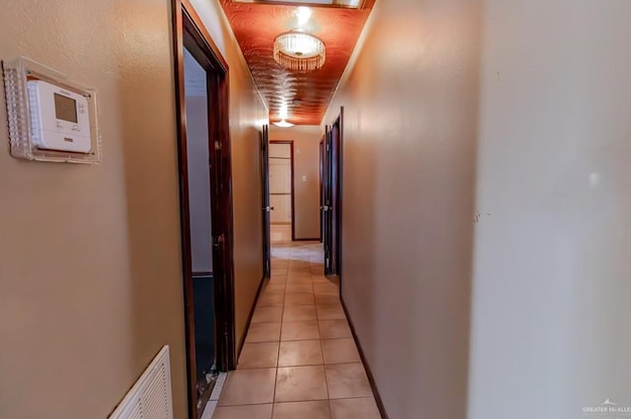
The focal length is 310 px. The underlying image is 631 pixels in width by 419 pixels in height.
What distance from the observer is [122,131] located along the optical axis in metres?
0.83

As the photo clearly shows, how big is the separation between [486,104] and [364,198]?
1464 mm

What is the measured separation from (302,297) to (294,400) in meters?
1.61

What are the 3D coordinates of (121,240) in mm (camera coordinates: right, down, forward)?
(-513, 81, 822)

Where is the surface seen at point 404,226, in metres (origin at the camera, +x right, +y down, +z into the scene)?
(0.39, 0.07, 1.35)

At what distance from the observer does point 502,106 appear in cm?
71

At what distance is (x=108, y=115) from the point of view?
0.77 metres

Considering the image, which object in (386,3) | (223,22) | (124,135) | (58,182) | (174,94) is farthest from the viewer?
(223,22)

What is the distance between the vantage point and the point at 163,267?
1.06m

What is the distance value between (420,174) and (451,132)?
0.85 feet

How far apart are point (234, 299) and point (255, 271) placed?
1082 millimetres

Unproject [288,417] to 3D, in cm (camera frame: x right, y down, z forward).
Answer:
(-15, 117, 174)

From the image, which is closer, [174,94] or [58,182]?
[58,182]

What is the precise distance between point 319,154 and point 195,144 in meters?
2.76

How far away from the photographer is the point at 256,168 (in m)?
3.43

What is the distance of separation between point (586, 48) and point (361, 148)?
5.79 ft

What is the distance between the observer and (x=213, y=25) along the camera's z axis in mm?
1688

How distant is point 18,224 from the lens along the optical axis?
1.73 ft

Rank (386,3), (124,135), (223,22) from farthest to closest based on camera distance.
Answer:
1. (223,22)
2. (386,3)
3. (124,135)

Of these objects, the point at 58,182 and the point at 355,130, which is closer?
the point at 58,182

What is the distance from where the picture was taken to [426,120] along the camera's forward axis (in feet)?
3.62

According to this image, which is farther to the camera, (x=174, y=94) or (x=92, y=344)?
(x=174, y=94)

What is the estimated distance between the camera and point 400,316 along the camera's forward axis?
1425mm
